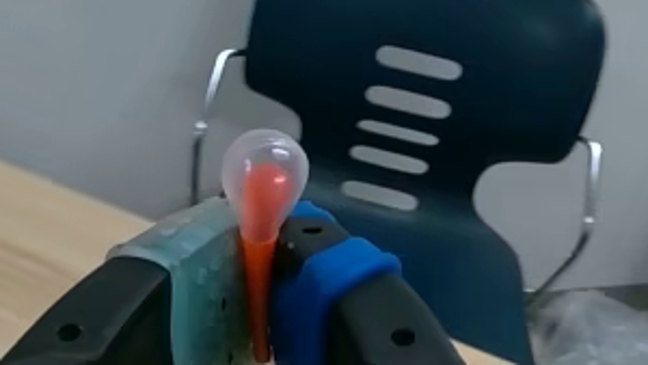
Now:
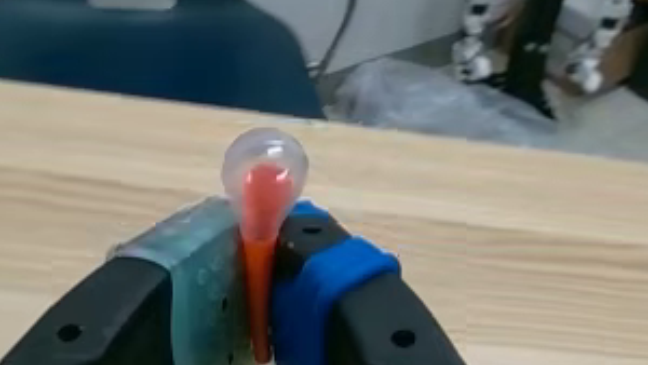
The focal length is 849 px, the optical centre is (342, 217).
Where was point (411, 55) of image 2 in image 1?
[622, 293]
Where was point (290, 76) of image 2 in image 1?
[504, 292]
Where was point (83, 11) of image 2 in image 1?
[333, 196]
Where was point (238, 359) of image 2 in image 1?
on the gripper
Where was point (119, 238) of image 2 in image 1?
out of view
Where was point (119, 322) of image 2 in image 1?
on the gripper
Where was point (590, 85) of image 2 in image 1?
out of view
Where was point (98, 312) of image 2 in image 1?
on the gripper
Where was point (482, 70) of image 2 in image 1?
out of view
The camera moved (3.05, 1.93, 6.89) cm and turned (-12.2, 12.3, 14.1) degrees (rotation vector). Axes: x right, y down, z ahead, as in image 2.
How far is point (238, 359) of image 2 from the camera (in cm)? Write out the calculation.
Match in image 1: it moves with the camera, so can't triangulate
Depth ≈ 12.2 cm
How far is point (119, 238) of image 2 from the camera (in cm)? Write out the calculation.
Match in image 1: out of view, so can't triangulate
Depth ≈ 38.2 cm
